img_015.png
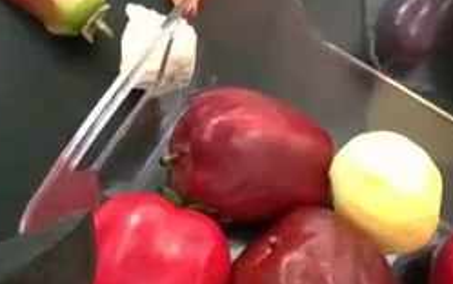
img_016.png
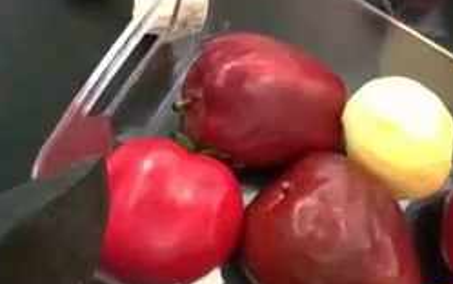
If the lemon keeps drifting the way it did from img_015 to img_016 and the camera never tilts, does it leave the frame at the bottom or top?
top
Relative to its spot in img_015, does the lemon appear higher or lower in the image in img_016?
higher
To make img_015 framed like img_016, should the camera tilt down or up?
down
